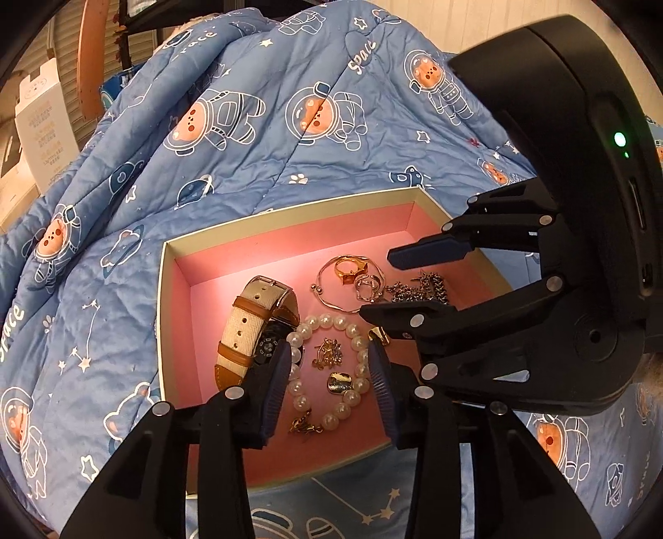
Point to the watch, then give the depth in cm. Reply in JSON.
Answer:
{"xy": [255, 324], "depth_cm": 10.2}

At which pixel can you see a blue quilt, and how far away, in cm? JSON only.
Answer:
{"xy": [248, 124], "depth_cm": 22.8}

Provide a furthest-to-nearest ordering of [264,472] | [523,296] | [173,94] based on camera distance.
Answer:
[173,94] → [264,472] → [523,296]

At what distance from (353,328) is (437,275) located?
0.083 metres

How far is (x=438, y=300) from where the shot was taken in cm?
17.6

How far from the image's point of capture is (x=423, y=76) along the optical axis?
262mm

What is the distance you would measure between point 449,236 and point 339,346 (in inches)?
3.65

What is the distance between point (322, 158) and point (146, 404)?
28.9cm

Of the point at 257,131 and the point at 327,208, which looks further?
the point at 257,131

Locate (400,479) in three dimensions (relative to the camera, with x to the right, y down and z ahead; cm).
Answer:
(3.8, 10.8, 10.1)

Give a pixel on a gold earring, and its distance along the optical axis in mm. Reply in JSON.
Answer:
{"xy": [340, 382], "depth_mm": 138}

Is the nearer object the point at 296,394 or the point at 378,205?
the point at 296,394

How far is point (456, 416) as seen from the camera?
0.216ft

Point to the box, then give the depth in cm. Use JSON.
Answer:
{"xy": [289, 211], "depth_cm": 16.4}

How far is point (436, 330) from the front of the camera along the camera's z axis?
9.3cm

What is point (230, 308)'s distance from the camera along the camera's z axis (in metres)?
0.167

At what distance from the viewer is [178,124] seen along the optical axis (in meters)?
0.199

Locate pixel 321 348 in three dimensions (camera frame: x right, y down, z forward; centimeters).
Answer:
(-0.6, 4.2, 15.1)

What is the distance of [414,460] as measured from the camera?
0.108 m

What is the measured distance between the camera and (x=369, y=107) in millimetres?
271

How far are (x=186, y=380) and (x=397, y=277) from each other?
0.527 ft

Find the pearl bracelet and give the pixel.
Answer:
(327, 365)
